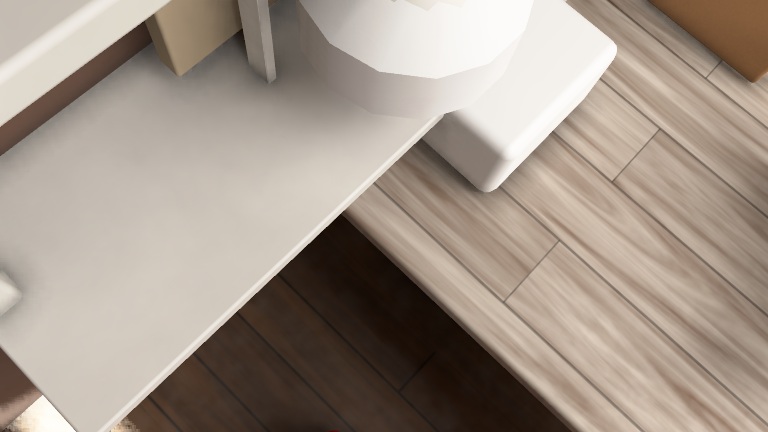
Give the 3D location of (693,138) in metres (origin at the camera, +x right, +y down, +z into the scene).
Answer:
(0.525, -0.131, 1.162)

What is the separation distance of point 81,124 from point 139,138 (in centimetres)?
7.9

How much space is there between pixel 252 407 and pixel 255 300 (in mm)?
260

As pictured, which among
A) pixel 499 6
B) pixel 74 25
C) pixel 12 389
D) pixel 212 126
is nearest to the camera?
pixel 74 25

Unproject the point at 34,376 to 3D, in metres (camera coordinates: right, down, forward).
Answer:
(-0.411, 0.189, 0.806)

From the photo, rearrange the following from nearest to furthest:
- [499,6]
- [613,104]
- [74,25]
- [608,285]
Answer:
[74,25]
[499,6]
[608,285]
[613,104]

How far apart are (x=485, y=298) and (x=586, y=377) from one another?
0.19m

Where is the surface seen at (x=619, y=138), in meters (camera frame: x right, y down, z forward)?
(0.395, -0.130, 1.149)

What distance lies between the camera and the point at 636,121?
1.16 metres

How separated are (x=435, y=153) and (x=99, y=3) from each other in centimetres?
83.9

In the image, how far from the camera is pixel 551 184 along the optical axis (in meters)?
1.11

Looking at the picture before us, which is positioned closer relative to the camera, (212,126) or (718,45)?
(212,126)

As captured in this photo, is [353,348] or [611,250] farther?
[353,348]

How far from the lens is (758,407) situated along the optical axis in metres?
1.02

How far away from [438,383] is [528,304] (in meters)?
0.72

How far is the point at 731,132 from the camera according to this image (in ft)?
3.85

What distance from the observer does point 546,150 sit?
3.703 ft

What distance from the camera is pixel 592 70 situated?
1.00m

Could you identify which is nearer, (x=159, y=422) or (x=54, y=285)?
(x=54, y=285)

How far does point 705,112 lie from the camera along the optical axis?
46.49 inches

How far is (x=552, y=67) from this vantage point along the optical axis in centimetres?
99.3

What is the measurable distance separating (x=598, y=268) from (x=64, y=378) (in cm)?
76.6

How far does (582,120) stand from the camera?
115.3 centimetres
